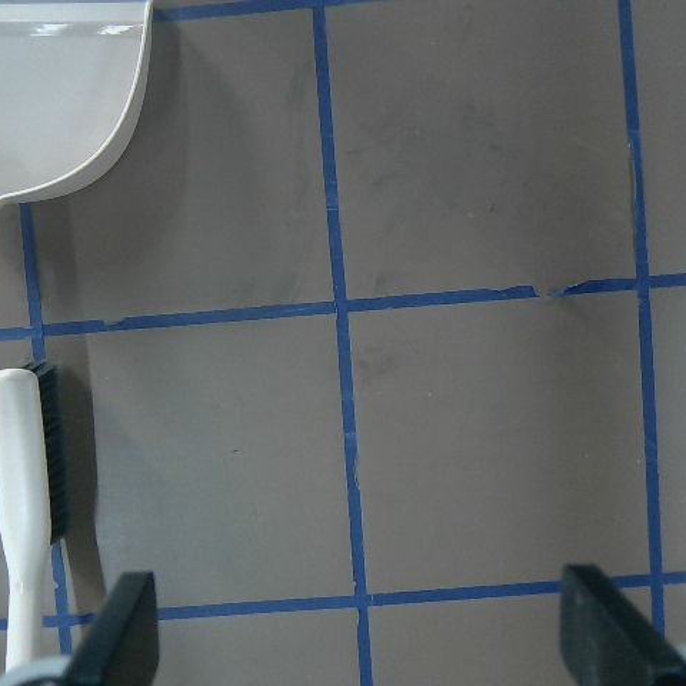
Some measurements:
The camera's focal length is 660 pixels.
Is the gripper going to be short of the white brush handle at pixel (12,389) even after moving 500 mm in the direction it points?
=> No.
left or right of the jaws: the white brush handle at pixel (12,389)
=> left
